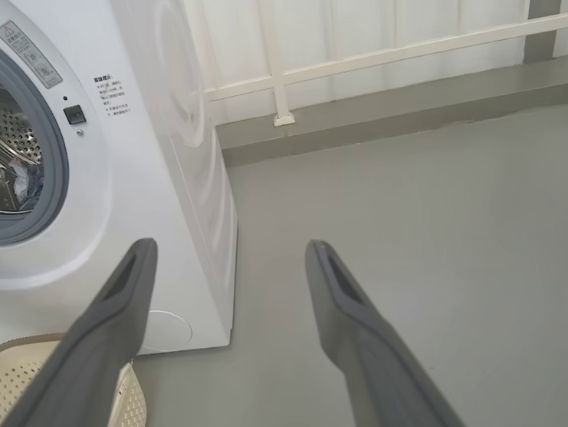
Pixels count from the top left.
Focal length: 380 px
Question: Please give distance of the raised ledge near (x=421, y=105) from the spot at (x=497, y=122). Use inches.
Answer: 8.9

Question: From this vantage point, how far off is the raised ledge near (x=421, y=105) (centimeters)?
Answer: 130.5

